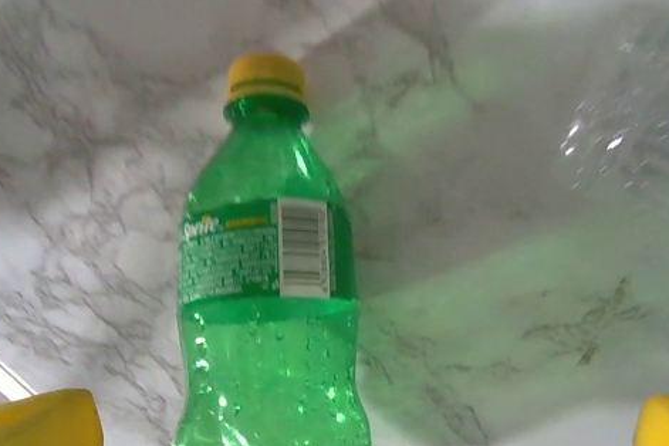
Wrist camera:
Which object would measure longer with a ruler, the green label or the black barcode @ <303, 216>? green label
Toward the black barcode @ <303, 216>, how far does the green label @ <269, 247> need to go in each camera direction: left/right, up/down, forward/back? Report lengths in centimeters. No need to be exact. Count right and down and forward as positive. (+1, -1, +1)
